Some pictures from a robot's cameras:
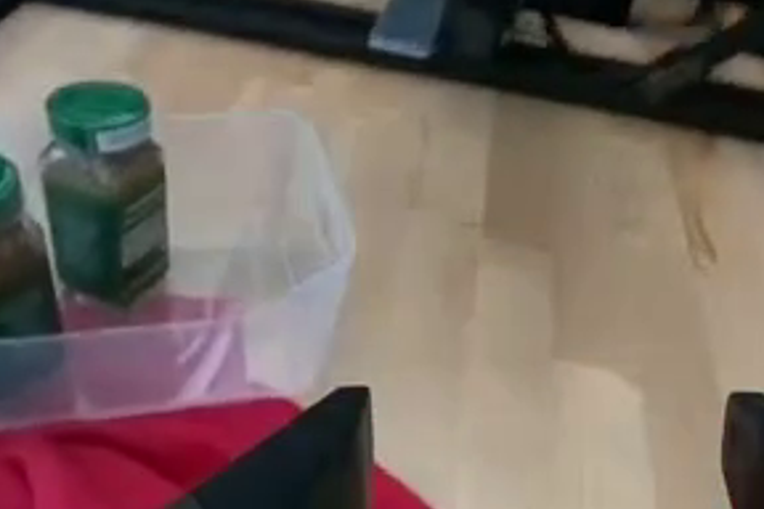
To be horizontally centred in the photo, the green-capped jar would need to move right.
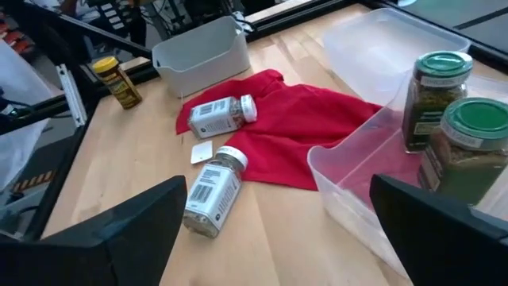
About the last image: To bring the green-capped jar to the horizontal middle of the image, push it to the left.
